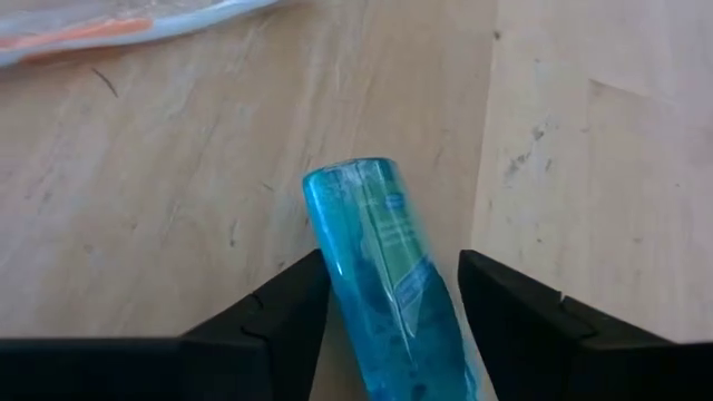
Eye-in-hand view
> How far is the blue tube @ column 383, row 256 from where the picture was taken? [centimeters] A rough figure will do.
8
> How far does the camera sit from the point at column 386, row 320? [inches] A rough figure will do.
3
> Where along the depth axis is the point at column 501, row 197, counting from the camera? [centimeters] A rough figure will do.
11
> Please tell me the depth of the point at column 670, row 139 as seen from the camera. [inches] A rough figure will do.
5
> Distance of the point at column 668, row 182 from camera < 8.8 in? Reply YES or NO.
YES
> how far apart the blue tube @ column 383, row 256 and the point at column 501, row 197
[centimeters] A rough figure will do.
5
